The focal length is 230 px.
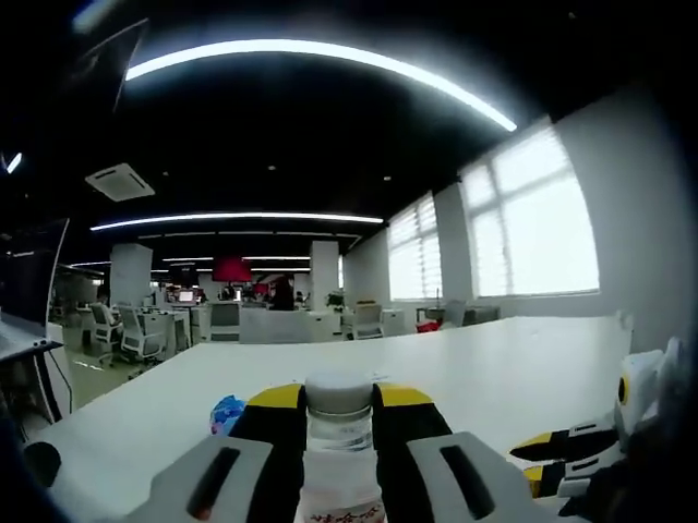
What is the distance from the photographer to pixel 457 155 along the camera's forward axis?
8.585 feet

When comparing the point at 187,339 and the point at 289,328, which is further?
the point at 187,339

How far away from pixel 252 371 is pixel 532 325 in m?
1.467

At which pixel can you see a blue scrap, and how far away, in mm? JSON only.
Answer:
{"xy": [227, 413], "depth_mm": 241}

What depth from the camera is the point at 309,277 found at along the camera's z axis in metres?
5.330

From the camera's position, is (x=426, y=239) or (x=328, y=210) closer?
(x=426, y=239)

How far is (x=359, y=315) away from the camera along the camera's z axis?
135.06 inches

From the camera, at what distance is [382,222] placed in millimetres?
5163

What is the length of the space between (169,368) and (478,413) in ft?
2.783

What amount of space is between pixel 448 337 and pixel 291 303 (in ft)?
7.257

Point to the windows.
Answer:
(529, 218)

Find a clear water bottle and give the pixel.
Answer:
[338,427]

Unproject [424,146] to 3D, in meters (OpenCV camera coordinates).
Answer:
(1.046, -1.696, 2.535)

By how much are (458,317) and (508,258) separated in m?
0.917

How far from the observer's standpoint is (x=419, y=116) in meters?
1.991

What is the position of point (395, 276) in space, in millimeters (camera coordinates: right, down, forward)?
(1079, -12, 4829)

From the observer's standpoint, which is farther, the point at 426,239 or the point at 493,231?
the point at 426,239

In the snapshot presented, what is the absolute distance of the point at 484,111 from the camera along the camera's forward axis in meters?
1.442

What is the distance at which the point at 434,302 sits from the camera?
3.538 metres

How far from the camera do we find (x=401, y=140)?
2.448 meters
